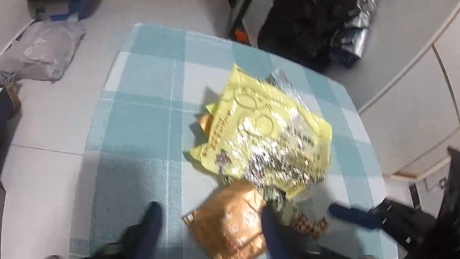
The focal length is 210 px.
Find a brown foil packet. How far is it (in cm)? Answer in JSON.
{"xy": [234, 227], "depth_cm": 15.5}
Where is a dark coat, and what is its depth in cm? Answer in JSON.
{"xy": [310, 22], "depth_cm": 39.3}
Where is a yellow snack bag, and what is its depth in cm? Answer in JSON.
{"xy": [265, 135], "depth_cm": 17.9}
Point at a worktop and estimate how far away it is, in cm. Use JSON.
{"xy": [142, 142], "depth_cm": 17.8}
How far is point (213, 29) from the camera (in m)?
1.126
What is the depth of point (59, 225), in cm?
44.5
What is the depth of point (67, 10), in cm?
73.1
